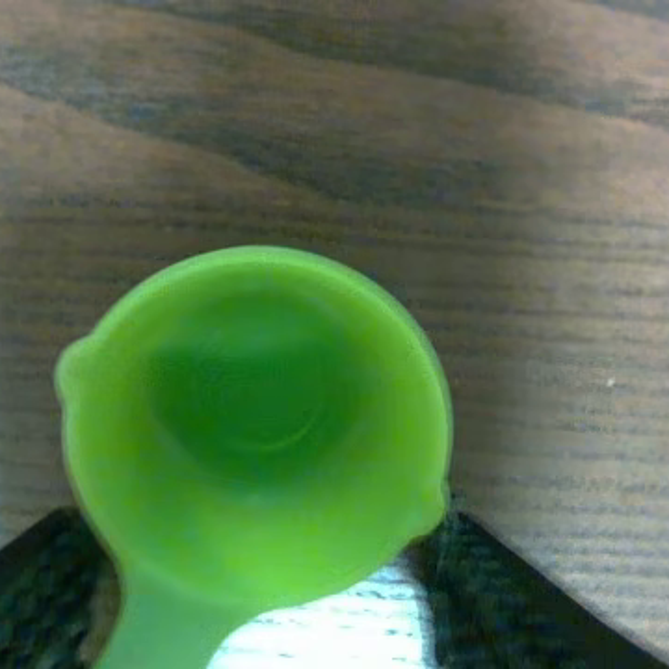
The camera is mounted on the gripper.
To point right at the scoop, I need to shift 1 mm left and 25 mm up.
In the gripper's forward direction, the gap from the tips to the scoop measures 8 mm.
